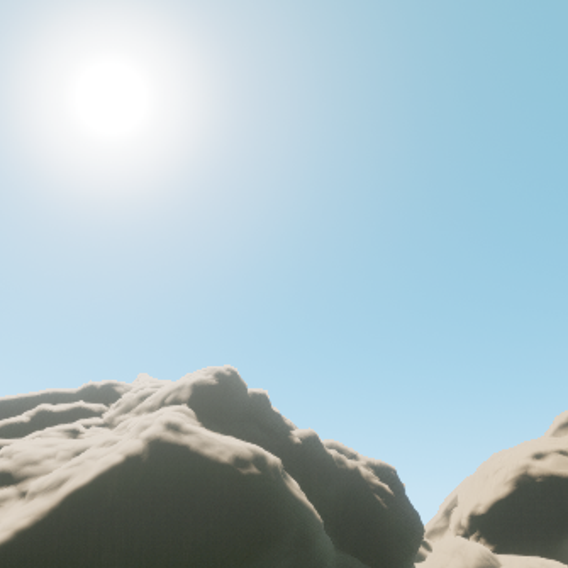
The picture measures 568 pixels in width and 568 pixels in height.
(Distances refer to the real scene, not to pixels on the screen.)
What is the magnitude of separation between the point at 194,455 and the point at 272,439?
1686 cm

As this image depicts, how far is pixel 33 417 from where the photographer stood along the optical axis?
1765 inches

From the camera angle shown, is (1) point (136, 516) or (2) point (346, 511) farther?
(2) point (346, 511)

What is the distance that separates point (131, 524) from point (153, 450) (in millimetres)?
5173

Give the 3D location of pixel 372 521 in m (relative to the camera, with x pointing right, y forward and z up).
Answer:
(8.52, 48.93, -23.42)

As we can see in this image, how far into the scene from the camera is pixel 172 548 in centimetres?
2723

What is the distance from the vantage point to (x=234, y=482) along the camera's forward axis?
105 ft

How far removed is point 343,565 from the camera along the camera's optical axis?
40.6m

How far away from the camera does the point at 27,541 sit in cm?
2570

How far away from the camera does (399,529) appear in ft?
165

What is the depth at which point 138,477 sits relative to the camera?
30.4m

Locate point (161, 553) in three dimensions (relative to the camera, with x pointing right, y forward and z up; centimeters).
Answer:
(-651, 2682, -1462)

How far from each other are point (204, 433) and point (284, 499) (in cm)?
714

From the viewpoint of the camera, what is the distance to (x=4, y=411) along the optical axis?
185ft

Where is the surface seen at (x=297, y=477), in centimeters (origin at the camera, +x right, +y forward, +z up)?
(127, 4813, -1860)

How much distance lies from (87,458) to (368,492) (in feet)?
102

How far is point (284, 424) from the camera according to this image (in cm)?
5573

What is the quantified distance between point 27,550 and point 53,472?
7.06 m

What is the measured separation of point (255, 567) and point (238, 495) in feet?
13.9
